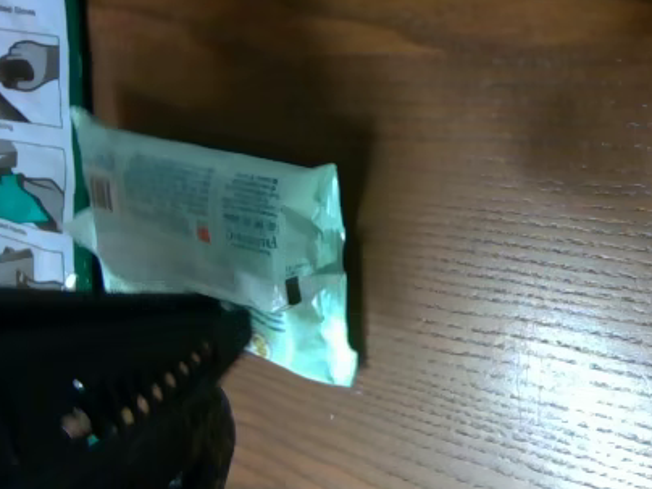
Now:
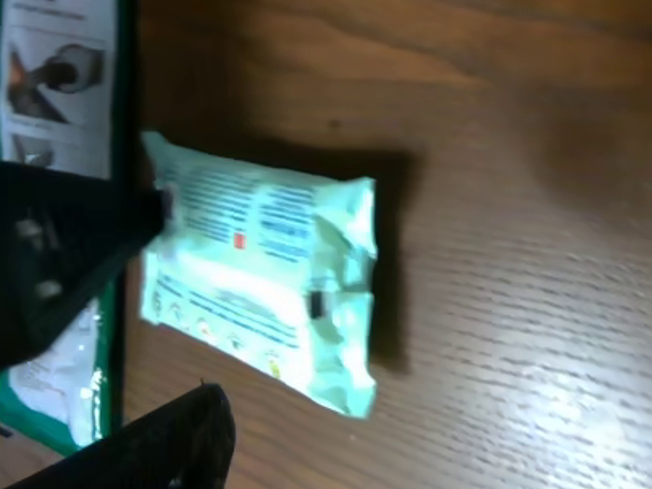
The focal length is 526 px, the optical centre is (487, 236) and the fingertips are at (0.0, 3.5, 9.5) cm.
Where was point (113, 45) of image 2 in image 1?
[66, 39]
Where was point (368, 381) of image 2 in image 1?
[350, 354]
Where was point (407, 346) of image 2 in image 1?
[375, 323]
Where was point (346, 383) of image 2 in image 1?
[329, 356]
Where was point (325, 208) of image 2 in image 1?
[291, 199]
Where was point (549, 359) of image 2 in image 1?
[519, 327]
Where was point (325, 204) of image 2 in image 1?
[290, 195]
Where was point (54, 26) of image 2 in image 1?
[4, 23]
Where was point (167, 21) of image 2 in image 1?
[115, 10]
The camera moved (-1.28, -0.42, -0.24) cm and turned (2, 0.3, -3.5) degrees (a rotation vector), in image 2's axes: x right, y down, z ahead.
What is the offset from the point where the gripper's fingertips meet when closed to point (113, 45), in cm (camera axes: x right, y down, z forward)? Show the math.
Match in image 1: (66, 39)
Lens distortion: small
With the camera's turn undone = (66, 39) rotated by (-2, -0.3, 3.5) degrees = (79, 34)
Shift in x = 79 - 113 = -34 px
Pixels from centre = 79 - 487 = -408 px
Depth = (focal length * move right - pixels from centre * move ahead) / shift = (526 * (-1.28) - (-408) * (-0.24)) / (-34) = (-673.28 - 97.92) / (-34) = -771.2 / (-34) = 22.7 cm
Right of the camera: about -16.4 cm
Down from the camera: about -8.3 cm
Offset = (right, down, depth) - fingertips = (-16.4, -8.3, 22.7) - (0.0, 3.5, 9.5) = (-16.4, -11.8, 13.2) cm
Between the fingers? no
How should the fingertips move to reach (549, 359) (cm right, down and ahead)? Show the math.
Match in image 1: (519, 327)
Lens distortion: small
With the camera's turn undone = (519, 327) rotated by (-2, -0.3, 3.5) degrees = (510, 348)
Shift in x = 510 - 549 = -39 px
Pixels from centre = 510 - 487 = 23 px
Depth = (focal length * move right - pixels from centre * move ahead) / shift = (526 * (-1.28) - 23 * (-0.24)) / (-39) = (-673.28 - (-5.52)) / (-39) = -667.76 / (-39) = 17.1 cm
Right of the camera = (x - centre x) * depth / focal length = (549 - 487) * 17.1 / 526 = 2.0 cm
Down from the camera = (y - centre y) * depth / focal length = (359 - 236) * 17.1 / 526 = 4.0 cm
Offset = (right, down, depth) - fingertips = (2.0, 4.0, 17.1) - (0.0, 3.5, 9.5) = (2.0, 0.5, 7.6) cm
Between the fingers? no
